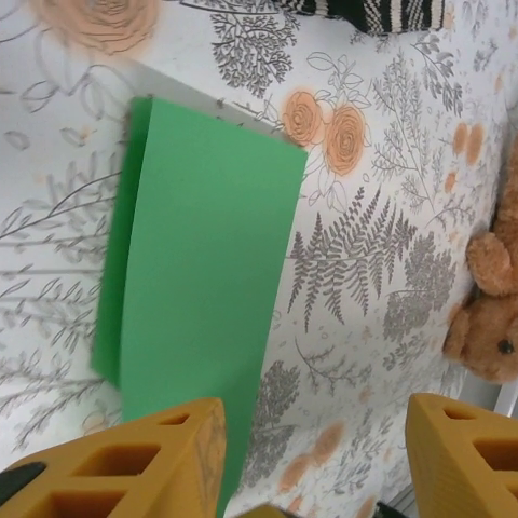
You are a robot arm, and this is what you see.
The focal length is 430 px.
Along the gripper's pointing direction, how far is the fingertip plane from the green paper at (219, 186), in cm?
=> Around 10.8 centimetres.
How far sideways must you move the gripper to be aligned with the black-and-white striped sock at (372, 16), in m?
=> 0.029 metres to the right.
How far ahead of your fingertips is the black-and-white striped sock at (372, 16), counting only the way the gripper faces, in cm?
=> Around 17.2 centimetres.
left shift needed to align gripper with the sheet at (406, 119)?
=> No.
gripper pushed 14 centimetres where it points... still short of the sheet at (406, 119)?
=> Yes.
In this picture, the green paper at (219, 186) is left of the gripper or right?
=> Left.
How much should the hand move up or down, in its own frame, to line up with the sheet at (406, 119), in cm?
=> 3.4 centimetres up.
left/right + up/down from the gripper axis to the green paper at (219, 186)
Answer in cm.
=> 4.1 centimetres to the left / 2.2 centimetres up.
